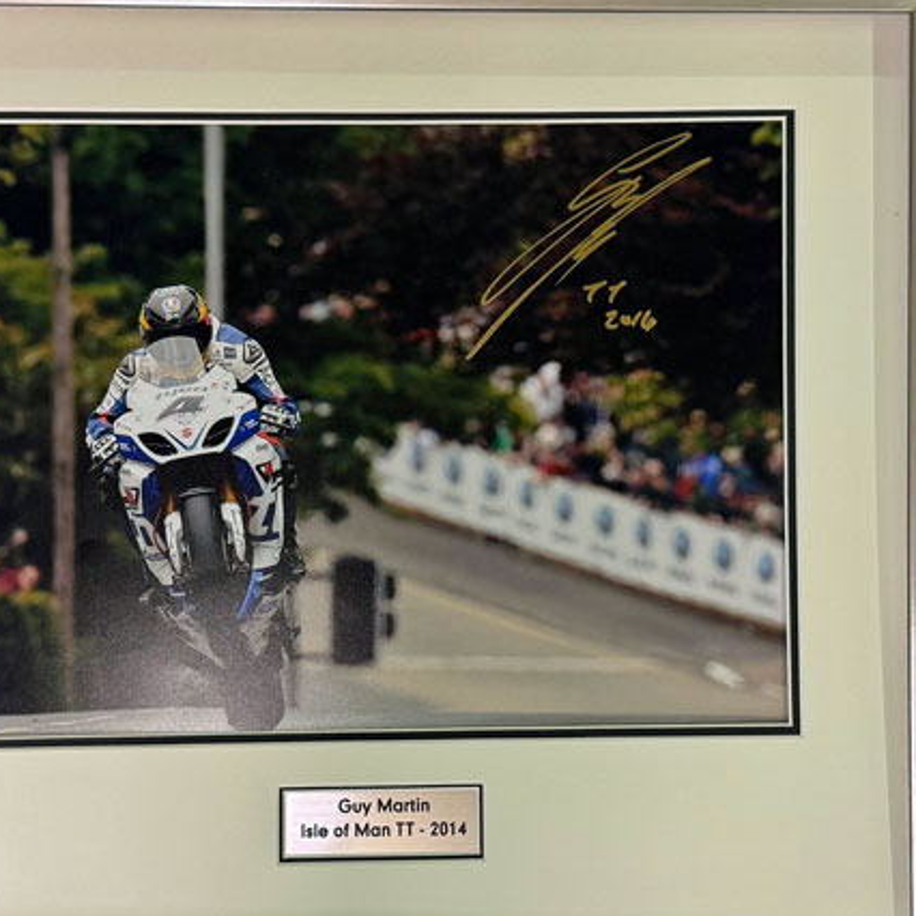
Prompt: How long is the engraved nameplate physically? Reply in plain English.
Response: Physically, the engraved nameplate is about 3.8 in in length.

Prompt: How far from the framed photograph at x=373, y=478 is the engraved nameplate at x=381, y=822? Reply in plain English.
Response: Between the engraved nameplate at x=381, y=822 and the framed photograph at x=373, y=478, the distance is 6.6 in.

Prompt: Say the depth of the framed photograph at x=373, y=478. Reply in plain English.
Response: Measured from the camera, the framed photograph at x=373, y=478 is 34.5 in away.

